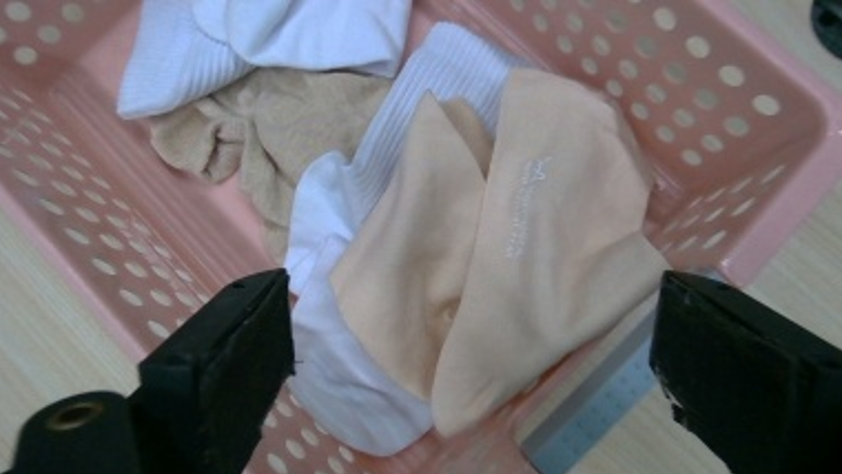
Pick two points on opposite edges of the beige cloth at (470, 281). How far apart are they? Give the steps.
Physical size ≈ 13.9 cm
Edges: (379, 364), (631, 137)
Size in pixels = √((631 − 379)² + (364 − 137)²) = 339 px
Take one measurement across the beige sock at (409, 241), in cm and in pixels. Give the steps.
Physical size ≈ 11.6 cm
Edges: (372, 358), (456, 101)
Size in pixels = √((456 − 372)² + (358 − 101)²) = 270 px
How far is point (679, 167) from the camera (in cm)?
21.6
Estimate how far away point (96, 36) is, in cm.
24.4
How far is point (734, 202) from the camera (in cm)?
16.6
